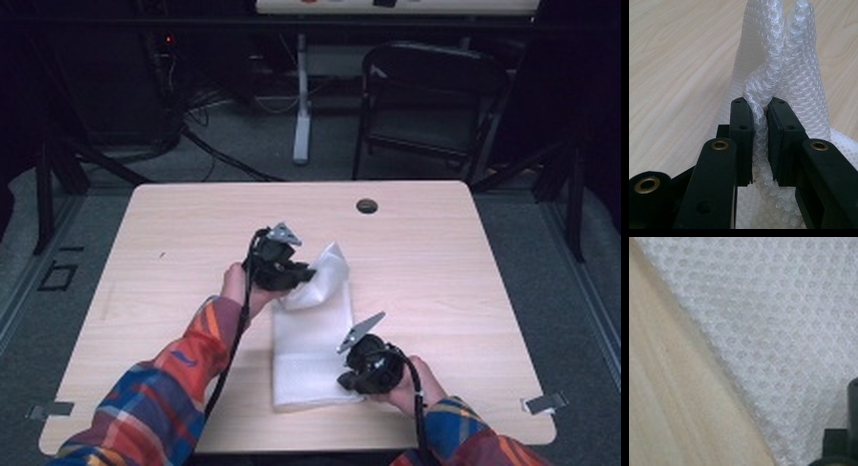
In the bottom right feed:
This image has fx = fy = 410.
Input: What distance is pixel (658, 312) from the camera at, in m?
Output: 0.147 metres from the camera.
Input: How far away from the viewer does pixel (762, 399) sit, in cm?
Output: About 10.7 centimetres from the camera.
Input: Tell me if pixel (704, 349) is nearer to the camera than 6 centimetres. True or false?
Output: false
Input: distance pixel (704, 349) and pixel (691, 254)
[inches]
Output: The distance is about 1.2 inches.
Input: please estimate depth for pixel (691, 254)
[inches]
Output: Pixel (691, 254) sits about 5.4 inches away.
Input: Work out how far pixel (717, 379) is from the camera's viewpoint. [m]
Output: I'd say 0.132 metres.
